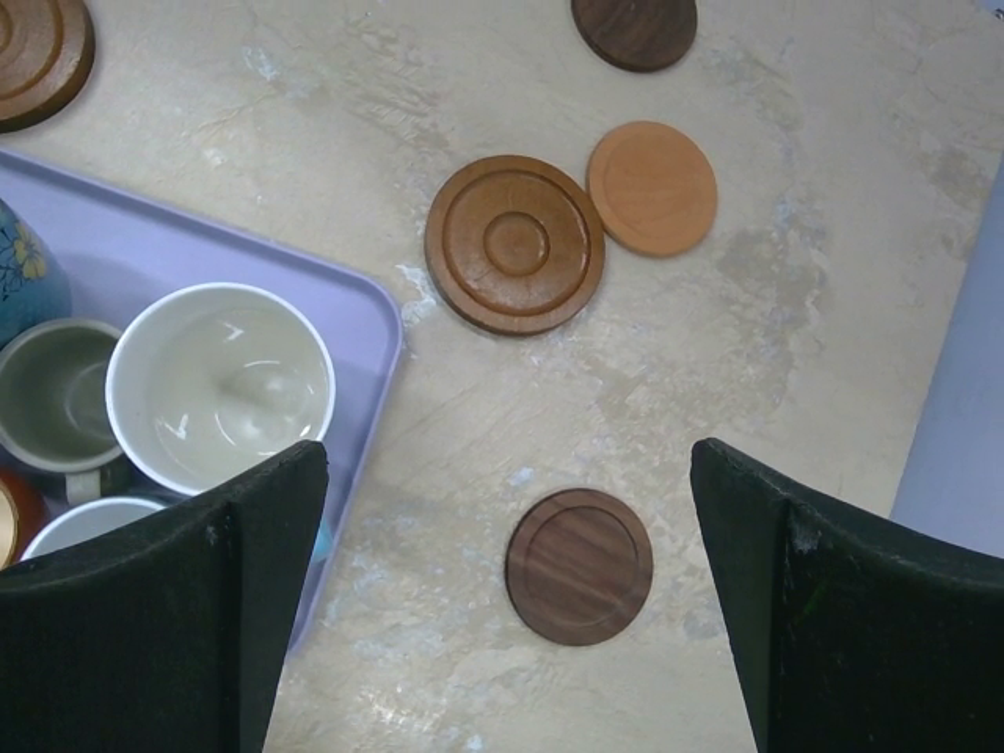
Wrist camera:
(1) Jaw opening for the dark coaster? I need it in cm. Roughly is fine. Spell it out.
Solution: Nine centimetres
